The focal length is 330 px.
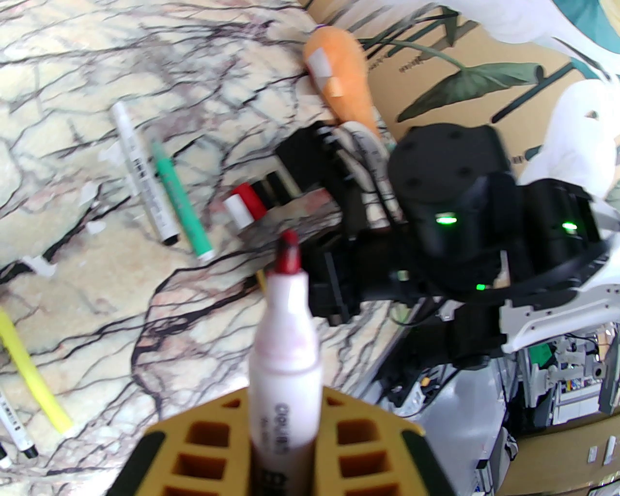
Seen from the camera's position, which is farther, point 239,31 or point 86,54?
point 239,31

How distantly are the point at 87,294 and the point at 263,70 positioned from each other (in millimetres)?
368

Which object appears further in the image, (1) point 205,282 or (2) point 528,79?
(2) point 528,79

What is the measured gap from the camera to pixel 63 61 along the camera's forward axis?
23.2 centimetres

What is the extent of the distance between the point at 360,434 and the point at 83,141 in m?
0.29

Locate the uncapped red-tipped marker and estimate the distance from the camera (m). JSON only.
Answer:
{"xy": [284, 339], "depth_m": 0.056}

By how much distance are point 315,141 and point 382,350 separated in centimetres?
28.1

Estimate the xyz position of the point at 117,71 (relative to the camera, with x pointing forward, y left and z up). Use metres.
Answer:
(0.271, 0.173, 0.175)

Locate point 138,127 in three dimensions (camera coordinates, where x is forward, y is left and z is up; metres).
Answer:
(0.272, 0.137, 0.106)

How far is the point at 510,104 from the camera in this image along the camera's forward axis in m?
0.46

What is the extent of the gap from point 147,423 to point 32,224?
176mm

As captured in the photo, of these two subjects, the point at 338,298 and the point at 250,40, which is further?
the point at 250,40

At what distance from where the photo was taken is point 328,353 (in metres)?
0.33

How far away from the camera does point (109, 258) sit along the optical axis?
22.4 cm

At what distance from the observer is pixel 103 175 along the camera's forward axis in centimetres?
23.9

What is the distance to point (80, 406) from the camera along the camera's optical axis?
17.2 centimetres

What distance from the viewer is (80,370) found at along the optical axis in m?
0.18

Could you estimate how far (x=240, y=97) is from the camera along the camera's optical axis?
1.208ft
